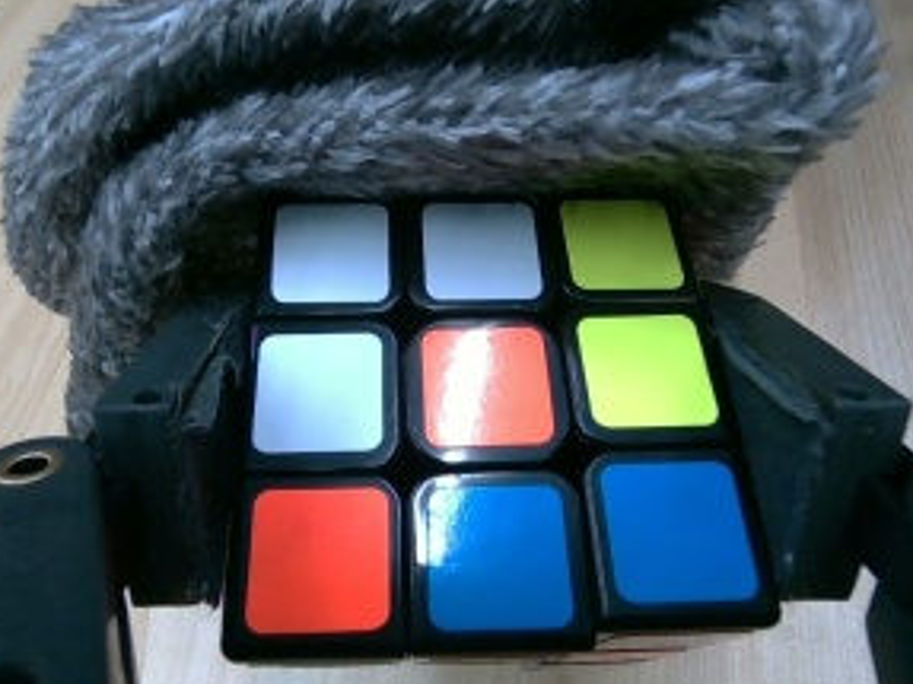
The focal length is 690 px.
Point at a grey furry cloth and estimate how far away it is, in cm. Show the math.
Position in the image: (316, 81)
Opposite edges: (7, 233), (872, 23)
Span in the image = √((872 − 7)² + (233 − 23)²) = 890 px
Actual span ≈ 12.6 cm
Depth = focal length × actual span / span in the image = 690 × 12.6 / 890 = 9.8 cm
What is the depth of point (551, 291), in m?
0.09
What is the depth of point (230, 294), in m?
0.10
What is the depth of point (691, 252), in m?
0.12
